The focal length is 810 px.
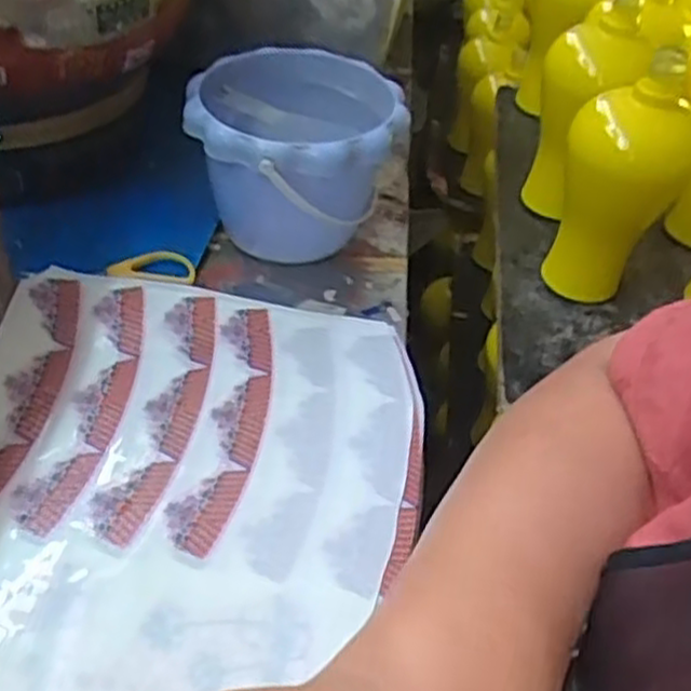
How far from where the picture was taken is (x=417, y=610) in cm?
24.8

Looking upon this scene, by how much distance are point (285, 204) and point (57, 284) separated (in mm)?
172

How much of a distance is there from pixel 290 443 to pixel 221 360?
0.085 m

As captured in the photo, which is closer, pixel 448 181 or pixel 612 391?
pixel 612 391

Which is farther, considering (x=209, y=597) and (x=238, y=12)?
(x=238, y=12)

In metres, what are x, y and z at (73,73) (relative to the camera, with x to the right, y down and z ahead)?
(-0.180, -0.179, 0.539)

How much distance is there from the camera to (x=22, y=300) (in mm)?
545

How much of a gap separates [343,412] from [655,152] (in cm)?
33.6

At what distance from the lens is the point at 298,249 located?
618 mm

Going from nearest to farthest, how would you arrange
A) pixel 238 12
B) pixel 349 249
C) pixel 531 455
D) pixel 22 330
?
pixel 531 455 → pixel 22 330 → pixel 349 249 → pixel 238 12

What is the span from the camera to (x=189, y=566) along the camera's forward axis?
422 millimetres

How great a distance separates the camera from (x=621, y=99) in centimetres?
67.3

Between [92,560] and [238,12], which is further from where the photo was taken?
[238,12]

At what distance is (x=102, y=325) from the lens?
1.814 feet

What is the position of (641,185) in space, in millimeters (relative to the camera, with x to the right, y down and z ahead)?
(233, -126, 677)

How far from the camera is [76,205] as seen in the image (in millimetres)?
667

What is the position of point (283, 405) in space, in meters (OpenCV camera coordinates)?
(-0.040, 0.039, 0.521)

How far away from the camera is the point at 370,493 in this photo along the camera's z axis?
1.561 ft

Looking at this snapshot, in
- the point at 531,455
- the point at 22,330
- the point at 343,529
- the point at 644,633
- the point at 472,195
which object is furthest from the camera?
the point at 472,195

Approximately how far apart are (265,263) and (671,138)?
1.075 ft

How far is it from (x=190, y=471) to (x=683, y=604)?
29.3 cm

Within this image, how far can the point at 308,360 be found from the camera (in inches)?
22.04

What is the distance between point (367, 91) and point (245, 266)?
161 mm
